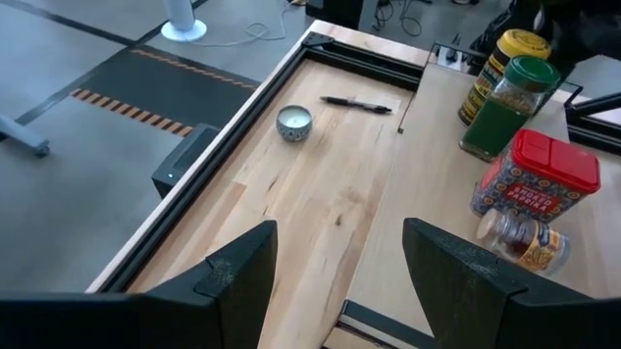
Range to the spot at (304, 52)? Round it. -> Somewhere near 71 centimeters.
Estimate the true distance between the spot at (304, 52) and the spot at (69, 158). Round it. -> roughly 136 centimeters
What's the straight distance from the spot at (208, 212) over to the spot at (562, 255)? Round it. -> It comes to 41 centimeters.
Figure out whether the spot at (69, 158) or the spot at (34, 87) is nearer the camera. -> Going with the spot at (69, 158).
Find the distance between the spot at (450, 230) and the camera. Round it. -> Roughly 30 centimeters.
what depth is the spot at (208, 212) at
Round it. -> Around 46 centimeters.
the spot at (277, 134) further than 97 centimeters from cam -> No
